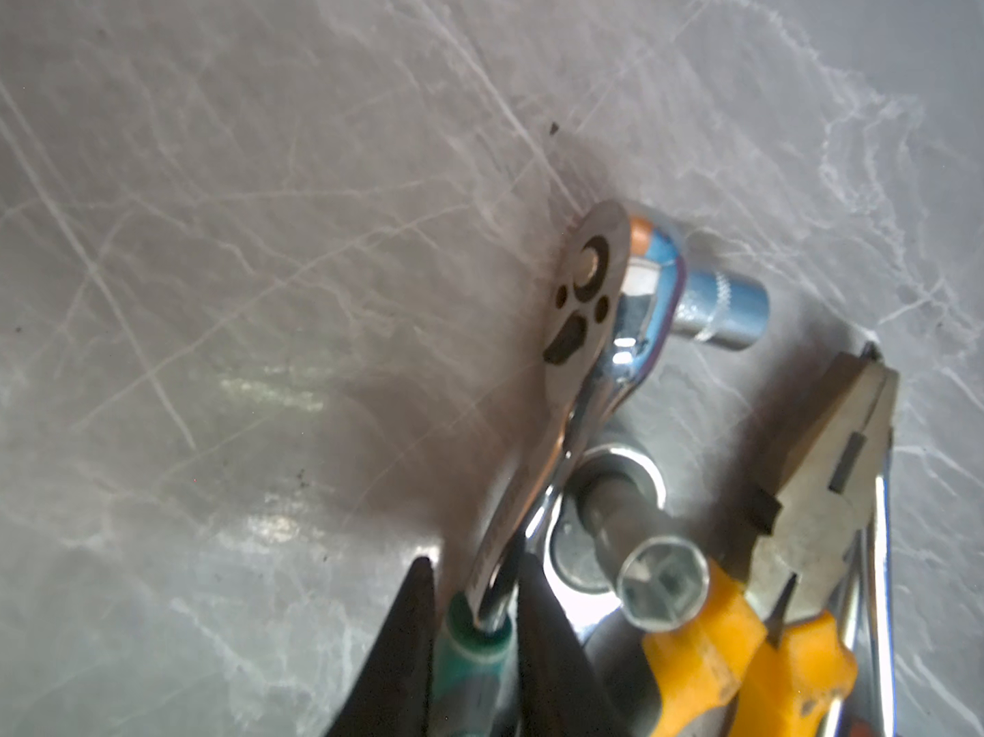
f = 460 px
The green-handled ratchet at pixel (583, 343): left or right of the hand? right
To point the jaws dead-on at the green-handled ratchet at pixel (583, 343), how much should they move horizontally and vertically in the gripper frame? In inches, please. 0.9 in right, 1.7 in up
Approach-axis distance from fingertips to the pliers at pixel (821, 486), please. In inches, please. approx. 0.6 in
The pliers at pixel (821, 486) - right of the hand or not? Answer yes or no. yes
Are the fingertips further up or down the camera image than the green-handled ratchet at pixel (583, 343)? down
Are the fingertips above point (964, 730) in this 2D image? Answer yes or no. yes
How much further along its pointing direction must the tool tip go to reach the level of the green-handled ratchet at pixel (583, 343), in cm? approx. 1.9 cm
